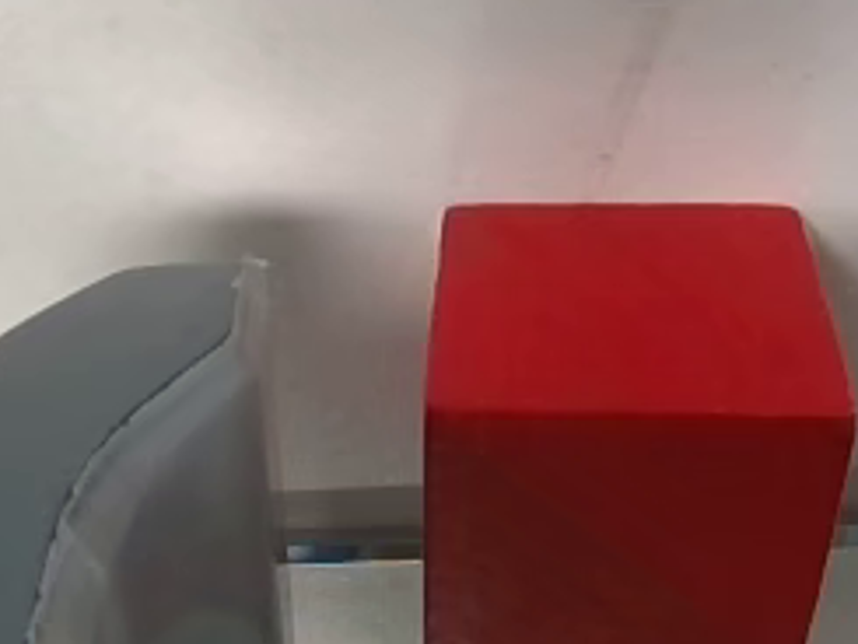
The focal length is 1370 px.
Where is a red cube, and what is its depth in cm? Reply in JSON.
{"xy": [635, 400], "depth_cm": 12.5}
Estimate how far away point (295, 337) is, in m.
0.173
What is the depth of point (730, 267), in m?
0.141
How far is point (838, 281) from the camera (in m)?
0.156
